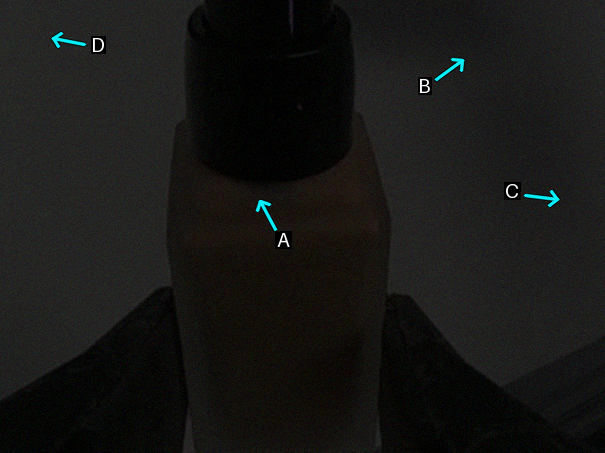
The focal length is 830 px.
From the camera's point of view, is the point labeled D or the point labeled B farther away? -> the point labeled B
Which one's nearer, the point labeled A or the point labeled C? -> the point labeled A
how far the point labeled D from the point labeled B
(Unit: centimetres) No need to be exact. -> 25 centimetres
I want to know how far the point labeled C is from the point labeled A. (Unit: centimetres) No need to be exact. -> 46 centimetres
